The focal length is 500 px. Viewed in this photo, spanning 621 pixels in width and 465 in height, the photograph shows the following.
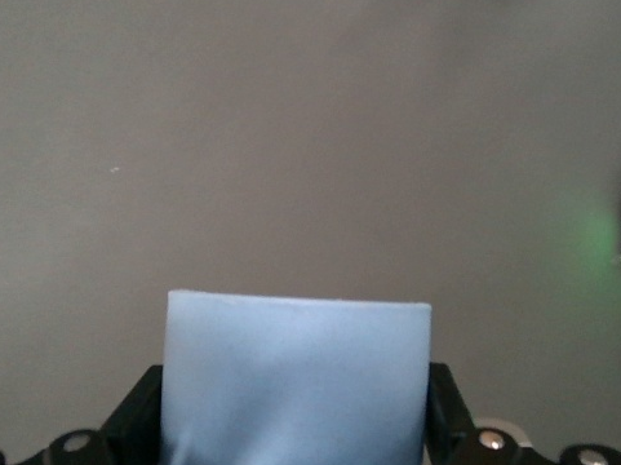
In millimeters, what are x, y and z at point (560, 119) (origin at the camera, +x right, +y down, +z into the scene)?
(262, -118, 509)

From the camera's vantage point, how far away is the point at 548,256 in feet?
1.820

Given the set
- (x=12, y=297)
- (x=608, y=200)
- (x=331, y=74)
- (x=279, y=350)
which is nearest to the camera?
(x=279, y=350)

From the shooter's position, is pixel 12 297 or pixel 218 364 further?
pixel 12 297

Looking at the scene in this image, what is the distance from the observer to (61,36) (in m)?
0.489

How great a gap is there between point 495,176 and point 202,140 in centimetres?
31.3

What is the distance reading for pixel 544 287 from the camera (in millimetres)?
566

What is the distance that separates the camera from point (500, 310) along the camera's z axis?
575mm

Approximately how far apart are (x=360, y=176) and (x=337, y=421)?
42.9cm

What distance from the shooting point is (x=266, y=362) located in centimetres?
11.5

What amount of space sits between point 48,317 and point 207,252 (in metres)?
0.204

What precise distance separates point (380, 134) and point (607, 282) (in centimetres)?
31.4

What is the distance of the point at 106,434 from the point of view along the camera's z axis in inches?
4.67

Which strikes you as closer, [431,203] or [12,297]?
[431,203]

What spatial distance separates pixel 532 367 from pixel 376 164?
313mm

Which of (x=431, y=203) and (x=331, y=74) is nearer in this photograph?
(x=331, y=74)

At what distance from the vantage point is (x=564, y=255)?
0.554 m

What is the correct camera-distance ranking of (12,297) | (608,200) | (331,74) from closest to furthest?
(331,74) < (608,200) < (12,297)

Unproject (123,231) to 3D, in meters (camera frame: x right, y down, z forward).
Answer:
(-0.204, -0.001, 0.550)

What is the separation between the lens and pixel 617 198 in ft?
1.750

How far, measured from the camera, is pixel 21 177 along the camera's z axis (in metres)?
0.533

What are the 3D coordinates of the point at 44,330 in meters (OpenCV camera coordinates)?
(-0.308, 0.113, 0.587)
